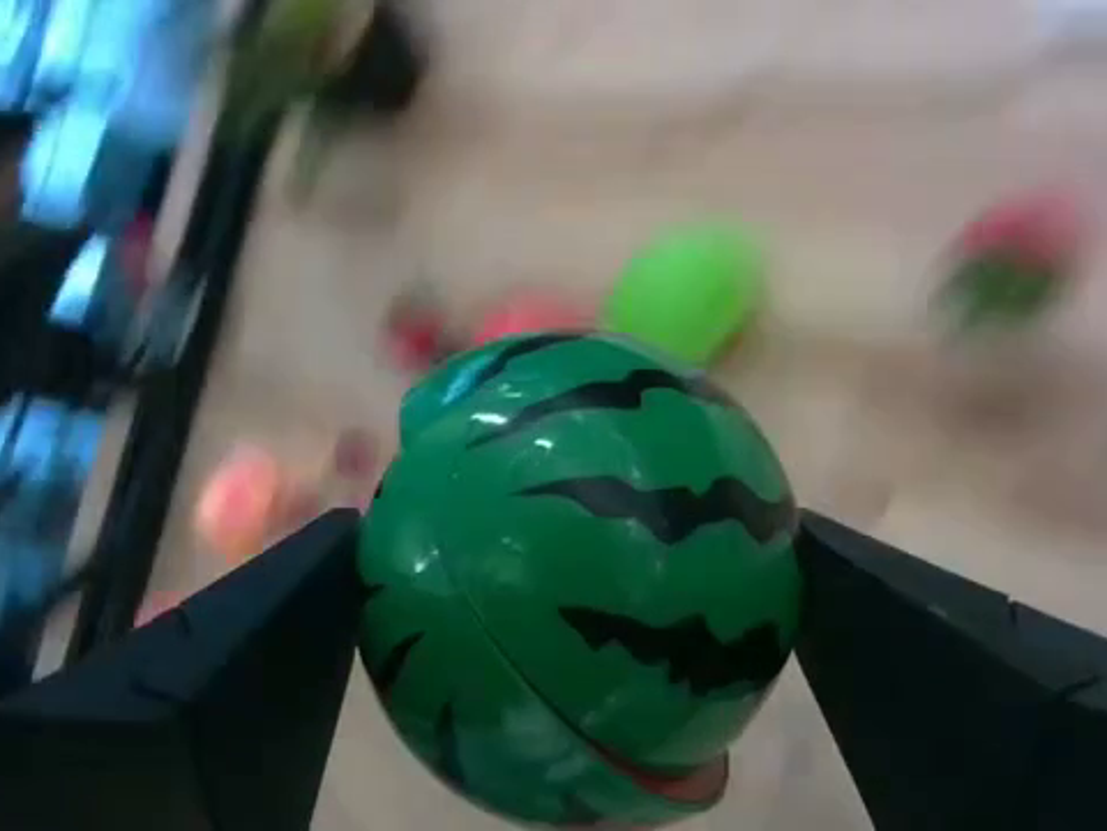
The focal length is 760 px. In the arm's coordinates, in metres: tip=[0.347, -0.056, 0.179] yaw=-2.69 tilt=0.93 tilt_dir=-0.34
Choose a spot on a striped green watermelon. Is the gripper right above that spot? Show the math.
Striped green watermelon: at (577, 605)
Going straight down, the gripper lands at: (589, 542)
Gap right in the picture ≈ 0.016 m
Gap up in the picture ≈ -0.009 m
Picture right, in the arm's axes = (cos(yaw), sin(yaw)) = (cos(-2.69), sin(-2.69)) = (-0.900, -0.436)
Picture up, in the arm's axes = (-sin(yaw), cos(yaw)) = (0.436, -0.900)
Move = gap right * picture right + gap up * picture up = 0.016 * (-0.900, -0.436) + (-0.009) * (0.436, -0.900) = (-0.018, 0.001) m
New position = tip + move = (0.347, -0.056) + (-0.018, 0.001) = (0.329, -0.055) m
Length of the move = sqrt((-0.018)^2 + 0.001^2) = 0.018 m
Lined up (within 0.02 m)? 0.018 < 0.02, so yes
